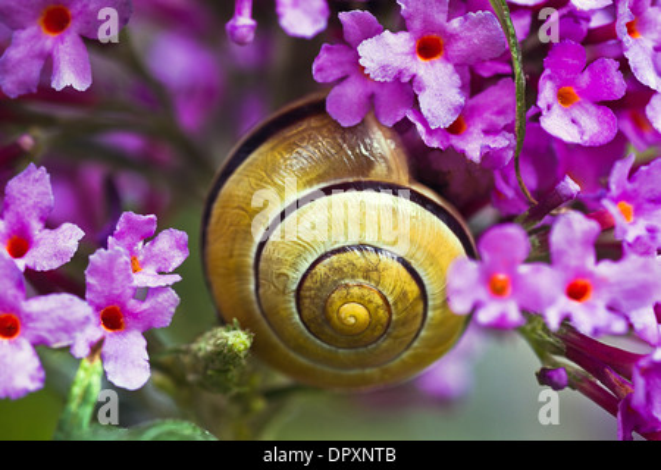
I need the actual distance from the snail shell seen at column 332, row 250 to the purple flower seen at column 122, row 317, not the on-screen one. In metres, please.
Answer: Approx. 0.016 metres
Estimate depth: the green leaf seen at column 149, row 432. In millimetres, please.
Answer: Approx. 88 millimetres
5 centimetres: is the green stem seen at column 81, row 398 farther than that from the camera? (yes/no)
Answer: Yes
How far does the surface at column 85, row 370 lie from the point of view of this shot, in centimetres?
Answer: Approx. 8.6 centimetres
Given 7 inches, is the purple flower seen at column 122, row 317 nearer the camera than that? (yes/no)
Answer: Yes
